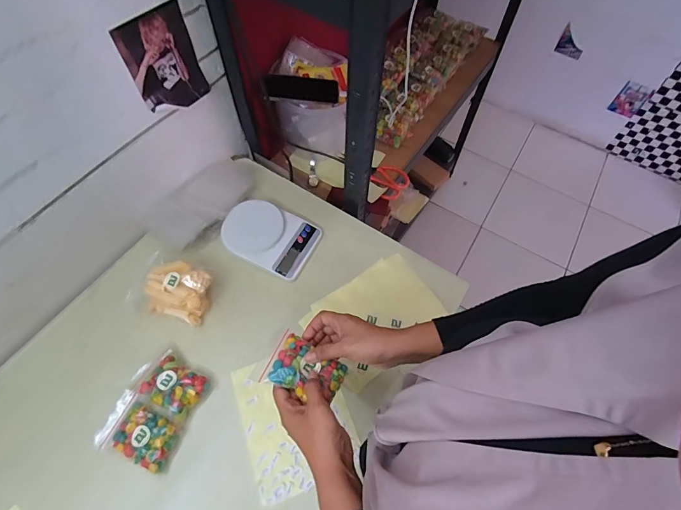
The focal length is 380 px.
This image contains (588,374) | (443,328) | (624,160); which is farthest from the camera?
(624,160)

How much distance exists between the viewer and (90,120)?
56.7 centimetres

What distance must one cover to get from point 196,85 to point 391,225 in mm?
952

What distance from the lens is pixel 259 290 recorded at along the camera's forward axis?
0.720m

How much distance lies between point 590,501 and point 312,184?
829mm

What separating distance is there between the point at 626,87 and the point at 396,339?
1.859 meters

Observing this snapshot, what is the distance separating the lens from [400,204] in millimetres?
1520

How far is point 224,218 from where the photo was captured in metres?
0.744

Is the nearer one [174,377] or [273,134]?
[174,377]

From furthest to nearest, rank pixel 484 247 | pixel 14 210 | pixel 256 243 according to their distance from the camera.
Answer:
pixel 484 247 → pixel 256 243 → pixel 14 210

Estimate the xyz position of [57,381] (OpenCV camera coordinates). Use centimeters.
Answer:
(-49.7, 22.2, 69.6)

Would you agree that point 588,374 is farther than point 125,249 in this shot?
No

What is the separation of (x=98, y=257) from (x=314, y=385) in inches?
19.63

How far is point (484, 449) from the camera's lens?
0.813ft

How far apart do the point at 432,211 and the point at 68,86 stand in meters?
1.349

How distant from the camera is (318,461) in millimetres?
420

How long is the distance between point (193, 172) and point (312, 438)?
618 mm

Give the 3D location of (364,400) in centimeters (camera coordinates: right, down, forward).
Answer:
(4.1, 24.1, 62.3)

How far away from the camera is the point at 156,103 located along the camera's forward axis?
0.628 meters

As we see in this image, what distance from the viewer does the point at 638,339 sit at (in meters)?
0.172

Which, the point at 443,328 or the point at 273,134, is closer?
the point at 443,328

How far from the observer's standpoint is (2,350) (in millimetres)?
671

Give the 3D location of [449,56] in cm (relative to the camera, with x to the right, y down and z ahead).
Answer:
(34.0, -61.5, 113.9)
